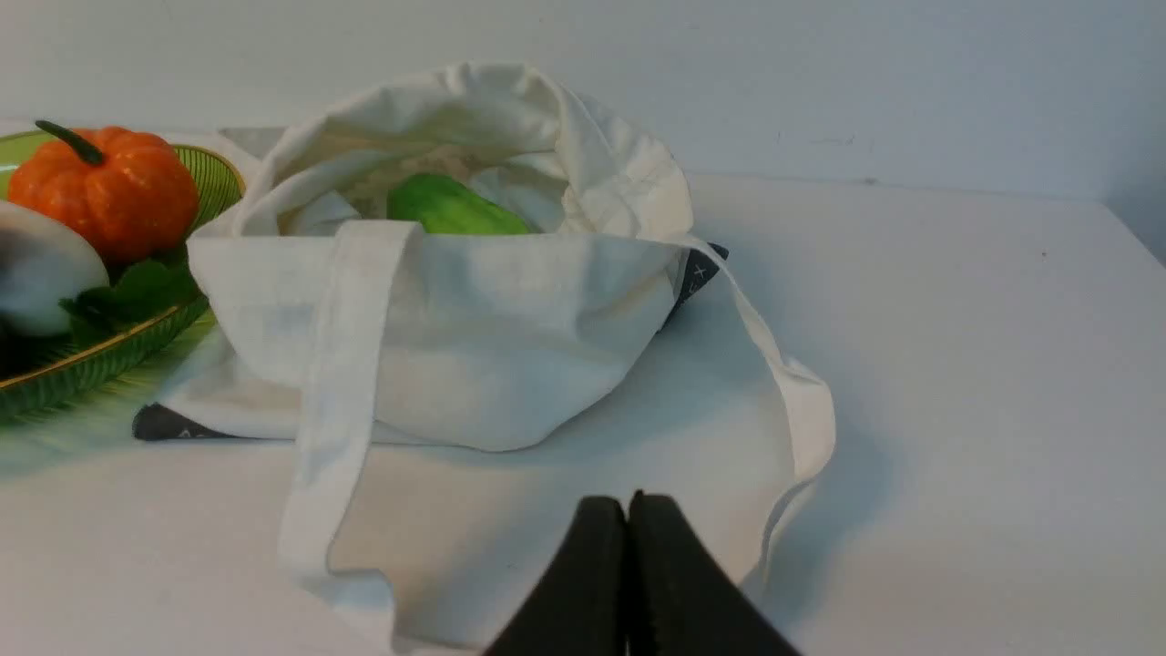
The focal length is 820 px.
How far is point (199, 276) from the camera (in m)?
0.309
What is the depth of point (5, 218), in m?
0.340
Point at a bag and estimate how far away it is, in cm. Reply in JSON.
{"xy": [419, 338], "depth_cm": 30.2}
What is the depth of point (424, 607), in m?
0.266
